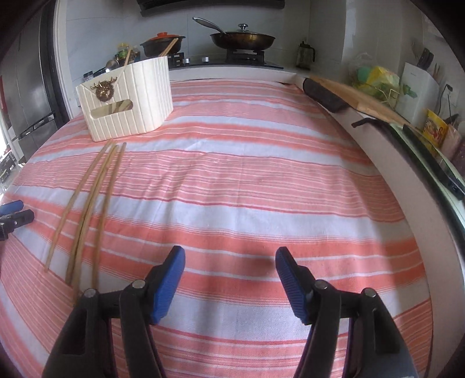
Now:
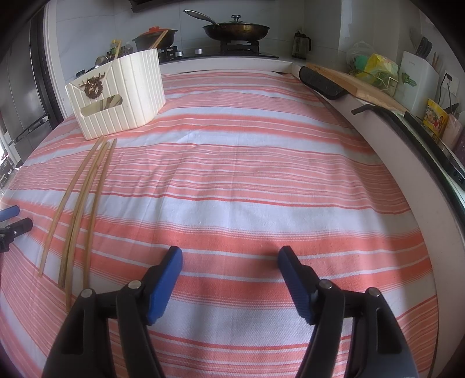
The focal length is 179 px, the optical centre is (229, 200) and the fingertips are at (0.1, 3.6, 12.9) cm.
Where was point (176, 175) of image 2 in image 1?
[185, 181]
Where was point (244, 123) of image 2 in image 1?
[249, 133]
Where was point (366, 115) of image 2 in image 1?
[366, 128]
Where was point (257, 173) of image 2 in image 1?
[261, 182]
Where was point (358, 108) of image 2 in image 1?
[358, 121]
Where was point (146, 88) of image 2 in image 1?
[156, 95]
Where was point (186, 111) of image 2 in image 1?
[194, 120]
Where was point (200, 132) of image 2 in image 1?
[208, 141]
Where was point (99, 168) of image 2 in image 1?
[108, 170]
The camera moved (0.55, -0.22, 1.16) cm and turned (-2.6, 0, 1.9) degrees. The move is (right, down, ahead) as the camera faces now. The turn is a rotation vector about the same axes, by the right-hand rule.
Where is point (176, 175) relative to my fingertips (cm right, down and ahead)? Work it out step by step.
Same point in image 1: (185, 181)
Lens distortion: small
With the camera's turn undone = (185, 181) rotated by (2.6, 0, -1.9) degrees = (184, 174)
Shift in x = 184 - 176 = 8 px, too small to triangulate
Estimated depth: about 17.1 cm
Right of the camera: about -5.3 cm
Down from the camera: about -2.6 cm
Offset = (right, down, depth) - fingertips = (-5.3, -2.6, 17.1) - (0.1, 3.6, 12.9) = (-5.4, -6.2, 4.2) cm
If I closed now, would that point be between the fingertips? no
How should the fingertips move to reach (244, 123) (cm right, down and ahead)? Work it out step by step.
Same point in image 1: (249, 133)
Lens distortion: small
With the camera's turn undone = (249, 133) rotated by (2.6, 0, -1.9) degrees = (247, 123)
Shift in x = 247 - 244 = 3 px, too small to triangulate
Estimated depth: about 23.3 cm
Right of the camera: about 2.1 cm
Down from the camera: about -10.9 cm
Offset = (right, down, depth) - fingertips = (2.1, -10.9, 23.3) - (0.1, 3.6, 12.9) = (2.0, -14.5, 10.4) cm
If I closed now, would that point be between the fingertips? no
